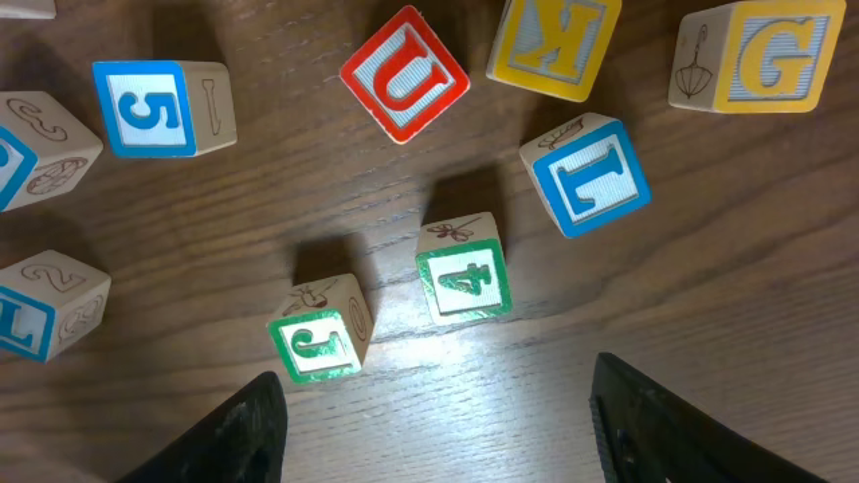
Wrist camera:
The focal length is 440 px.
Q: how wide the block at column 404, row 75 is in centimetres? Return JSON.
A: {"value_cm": 3.0}
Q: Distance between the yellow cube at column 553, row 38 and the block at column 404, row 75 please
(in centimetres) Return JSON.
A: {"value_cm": 4.5}
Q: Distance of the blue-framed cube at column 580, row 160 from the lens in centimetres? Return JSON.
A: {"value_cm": 13.8}
